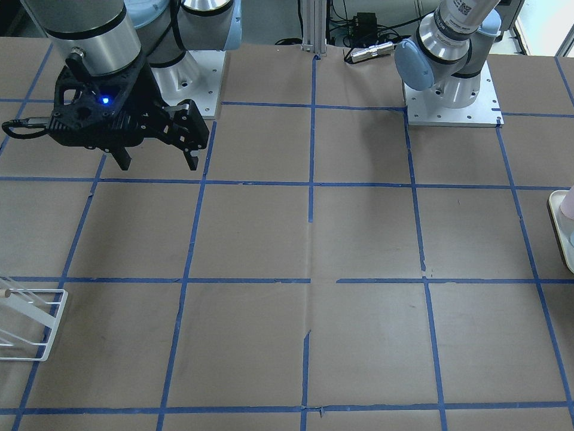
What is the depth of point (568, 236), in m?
0.920
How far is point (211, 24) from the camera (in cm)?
90.8
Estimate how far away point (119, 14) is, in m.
0.386
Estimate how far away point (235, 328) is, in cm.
80.0
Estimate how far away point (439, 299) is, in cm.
84.8
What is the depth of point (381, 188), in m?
0.980
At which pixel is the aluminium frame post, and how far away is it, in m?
(314, 21), 1.109 m
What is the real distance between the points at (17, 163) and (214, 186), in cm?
46.2
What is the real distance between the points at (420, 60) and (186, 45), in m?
0.529
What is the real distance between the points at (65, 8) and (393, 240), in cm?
69.1
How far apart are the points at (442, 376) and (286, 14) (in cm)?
216.5
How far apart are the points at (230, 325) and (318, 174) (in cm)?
39.4
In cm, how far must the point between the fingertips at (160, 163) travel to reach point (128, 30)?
20.3
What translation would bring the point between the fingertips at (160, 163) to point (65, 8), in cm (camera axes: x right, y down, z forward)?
1.5, -10.3, -21.7
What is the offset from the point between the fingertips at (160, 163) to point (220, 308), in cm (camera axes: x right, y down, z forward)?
0.7, 25.2, 25.4
